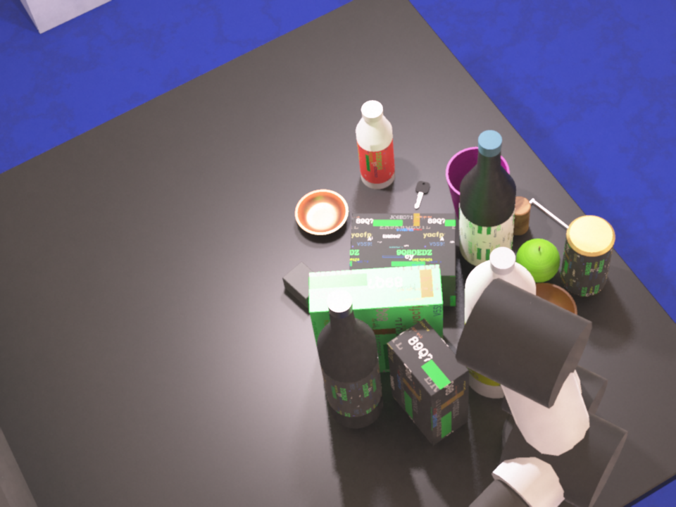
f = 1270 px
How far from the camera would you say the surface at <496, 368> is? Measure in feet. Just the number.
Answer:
4.0
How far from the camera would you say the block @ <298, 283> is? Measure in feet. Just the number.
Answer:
6.1
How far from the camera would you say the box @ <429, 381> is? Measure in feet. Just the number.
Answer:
5.3
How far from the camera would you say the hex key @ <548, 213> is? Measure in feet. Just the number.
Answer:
6.3
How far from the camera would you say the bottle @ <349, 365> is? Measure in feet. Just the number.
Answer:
5.2
